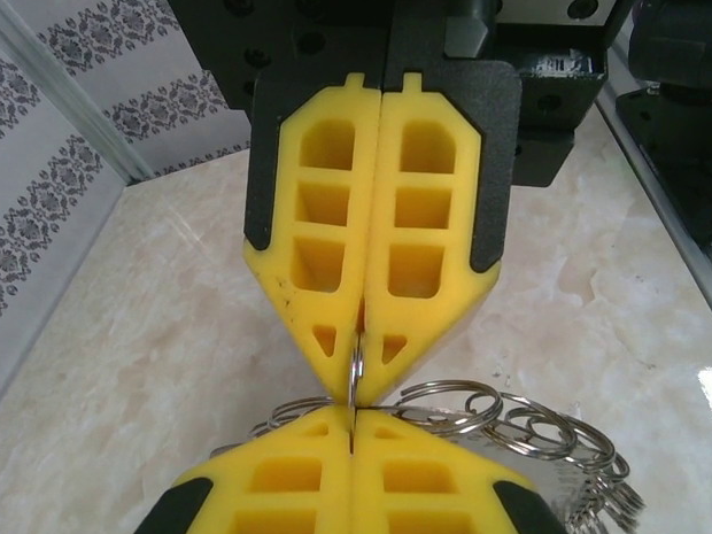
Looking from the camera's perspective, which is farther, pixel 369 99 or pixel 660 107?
pixel 660 107

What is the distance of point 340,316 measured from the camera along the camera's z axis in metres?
0.09

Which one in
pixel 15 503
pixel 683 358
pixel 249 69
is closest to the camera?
pixel 249 69

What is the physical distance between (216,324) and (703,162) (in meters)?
0.47

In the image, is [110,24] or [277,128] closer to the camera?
[277,128]

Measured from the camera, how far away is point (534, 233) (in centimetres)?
39.7

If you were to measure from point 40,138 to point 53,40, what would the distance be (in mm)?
146

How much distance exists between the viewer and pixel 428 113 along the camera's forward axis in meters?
0.09

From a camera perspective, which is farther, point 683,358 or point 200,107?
point 200,107

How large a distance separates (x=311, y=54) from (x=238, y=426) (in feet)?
1.13

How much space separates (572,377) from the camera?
30.8cm

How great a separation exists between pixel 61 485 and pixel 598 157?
0.58m

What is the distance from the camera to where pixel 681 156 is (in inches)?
14.80

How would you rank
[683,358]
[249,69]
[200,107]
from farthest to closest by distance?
[200,107] → [683,358] → [249,69]

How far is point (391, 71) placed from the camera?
0.09 m

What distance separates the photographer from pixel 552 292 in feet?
1.16

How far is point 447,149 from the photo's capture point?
0.09m

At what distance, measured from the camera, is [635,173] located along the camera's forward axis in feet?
1.32

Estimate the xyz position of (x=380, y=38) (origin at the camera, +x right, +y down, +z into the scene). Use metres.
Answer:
(0.005, -0.048, 0.094)

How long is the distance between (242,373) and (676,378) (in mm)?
334

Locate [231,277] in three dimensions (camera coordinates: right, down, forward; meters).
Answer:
(-0.141, 0.012, 0.511)

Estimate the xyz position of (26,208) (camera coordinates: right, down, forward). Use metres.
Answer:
(-0.473, -0.084, 0.636)

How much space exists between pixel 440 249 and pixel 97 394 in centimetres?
49.5
